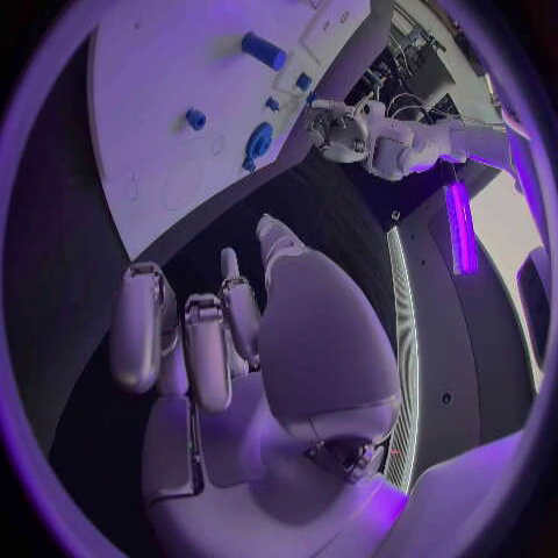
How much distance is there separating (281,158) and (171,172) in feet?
1.325

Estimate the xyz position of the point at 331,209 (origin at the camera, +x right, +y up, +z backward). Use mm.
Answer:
(606, 586, -1526)

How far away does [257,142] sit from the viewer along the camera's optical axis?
232 mm

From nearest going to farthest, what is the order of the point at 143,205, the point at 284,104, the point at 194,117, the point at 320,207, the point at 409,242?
the point at 194,117, the point at 143,205, the point at 284,104, the point at 320,207, the point at 409,242

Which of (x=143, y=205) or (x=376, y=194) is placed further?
(x=376, y=194)

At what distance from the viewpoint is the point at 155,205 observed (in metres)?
0.140

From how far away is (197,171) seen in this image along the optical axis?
0.171 metres

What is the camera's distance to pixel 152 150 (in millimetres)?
93

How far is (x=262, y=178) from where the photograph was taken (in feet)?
1.417

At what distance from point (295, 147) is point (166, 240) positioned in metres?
0.478

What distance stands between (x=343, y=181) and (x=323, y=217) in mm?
1025

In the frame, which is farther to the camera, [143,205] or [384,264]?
[384,264]

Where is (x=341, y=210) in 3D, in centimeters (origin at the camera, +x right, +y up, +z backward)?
(75.8, 61.9, -161.9)

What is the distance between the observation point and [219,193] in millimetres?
280

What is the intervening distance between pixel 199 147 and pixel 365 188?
2654 mm

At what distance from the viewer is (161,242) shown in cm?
20.9

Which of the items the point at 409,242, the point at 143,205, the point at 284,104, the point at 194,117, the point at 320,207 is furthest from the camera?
the point at 409,242

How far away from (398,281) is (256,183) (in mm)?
2107

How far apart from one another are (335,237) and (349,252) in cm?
20.1

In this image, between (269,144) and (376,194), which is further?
(376,194)

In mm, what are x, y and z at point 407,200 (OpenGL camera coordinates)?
(2237, 1058, -1938)

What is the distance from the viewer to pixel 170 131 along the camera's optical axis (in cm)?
9.6

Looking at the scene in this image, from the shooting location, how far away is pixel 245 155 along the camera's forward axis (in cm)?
25.0
